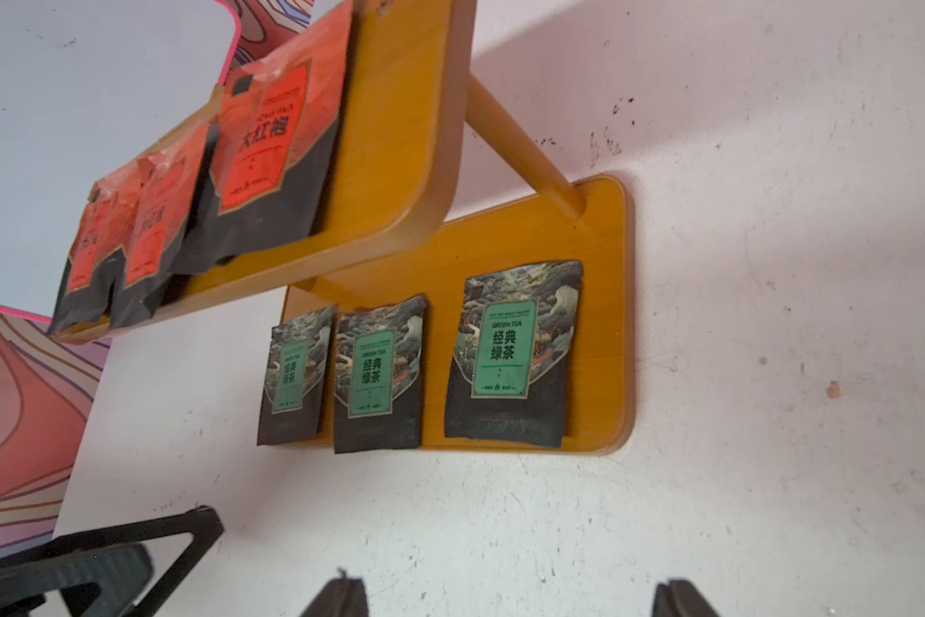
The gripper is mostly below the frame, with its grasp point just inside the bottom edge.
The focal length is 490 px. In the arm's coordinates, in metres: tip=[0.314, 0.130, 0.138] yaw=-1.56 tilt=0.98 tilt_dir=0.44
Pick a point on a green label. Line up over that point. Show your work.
Green label: pixel (509, 318)
Going straight down, the gripper lands at: (687, 579)
Gap right in the picture ~ -0.075 m
Gap up in the picture ~ 0.116 m
Picture right, in the arm's axes = (cos(yaw), sin(yaw)) = (cos(-1.56), sin(-1.56)) = (0.011, -1.000)
Picture up, in the arm's axes = (-sin(yaw), cos(yaw)) = (1.000, 0.011)
Move = gap right * picture right + gap up * picture up = -0.075 * (0.011, -1.000) + 0.116 * (1.000, 0.011) = (0.115, 0.076) m
Target = tip + move = (0.314, 0.130) + (0.115, 0.076) = (0.429, 0.206) m
Length of the move = sqrt(0.115**2 + 0.076**2) = 0.138 m
Lined up already (within 0.02 m)? 0.138 >= 0.02, so no
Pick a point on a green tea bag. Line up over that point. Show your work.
Green tea bag: pixel (509, 373)
Going straight down, the gripper lands at: (687, 579)
Gap right in the picture ~ -0.073 m
Gap up in the picture ~ 0.087 m
Picture right, in the arm's axes = (cos(yaw), sin(yaw)) = (cos(-1.56), sin(-1.56)) = (0.011, -1.000)
Picture up, in the arm's axes = (-sin(yaw), cos(yaw)) = (1.000, 0.011)
Move = gap right * picture right + gap up * picture up = -0.073 * (0.011, -1.000) + 0.087 * (1.000, 0.011) = (0.086, 0.074) m
Target = tip + move = (0.314, 0.130) + (0.086, 0.074) = (0.400, 0.204) m
Length of the move = sqrt(0.086**2 + 0.074**2) = 0.113 m
Lined up already (within 0.02 m)? 0.113 >= 0.02, so no
